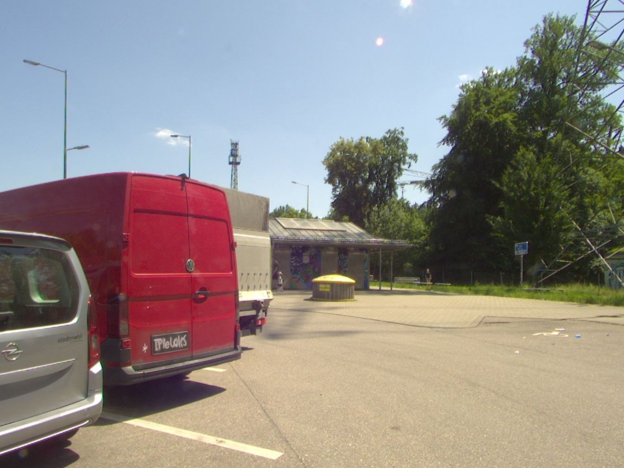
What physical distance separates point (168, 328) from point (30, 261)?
6.33 feet

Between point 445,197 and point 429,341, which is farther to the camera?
point 445,197

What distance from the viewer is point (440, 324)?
13832 millimetres

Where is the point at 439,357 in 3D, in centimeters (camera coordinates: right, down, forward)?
(222, 209, 860)

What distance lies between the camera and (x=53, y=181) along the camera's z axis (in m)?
5.60

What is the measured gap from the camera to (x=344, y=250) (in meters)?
30.5

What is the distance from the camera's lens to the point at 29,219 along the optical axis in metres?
5.71

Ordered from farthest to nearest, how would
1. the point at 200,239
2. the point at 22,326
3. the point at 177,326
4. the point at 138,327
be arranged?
the point at 200,239
the point at 177,326
the point at 138,327
the point at 22,326

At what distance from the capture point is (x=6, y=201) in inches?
241

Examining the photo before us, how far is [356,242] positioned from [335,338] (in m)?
18.2

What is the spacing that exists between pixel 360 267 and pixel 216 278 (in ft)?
83.3

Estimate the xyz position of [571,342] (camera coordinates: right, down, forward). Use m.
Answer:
(5.39, 2.21, 10.50)

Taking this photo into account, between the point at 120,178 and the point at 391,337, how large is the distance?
7852mm

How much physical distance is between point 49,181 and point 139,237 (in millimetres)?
1587

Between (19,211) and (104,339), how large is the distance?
9.53ft

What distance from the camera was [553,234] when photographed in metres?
32.4

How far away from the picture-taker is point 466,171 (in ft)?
170

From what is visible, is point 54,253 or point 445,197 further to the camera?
point 445,197

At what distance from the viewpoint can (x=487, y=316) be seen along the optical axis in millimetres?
16081

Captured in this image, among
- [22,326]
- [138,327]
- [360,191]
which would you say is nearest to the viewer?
[22,326]

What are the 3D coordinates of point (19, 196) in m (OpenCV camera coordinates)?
(-3.74, -0.47, 5.94)

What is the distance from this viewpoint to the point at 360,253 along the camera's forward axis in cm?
3074

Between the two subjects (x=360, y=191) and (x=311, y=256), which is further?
(x=360, y=191)
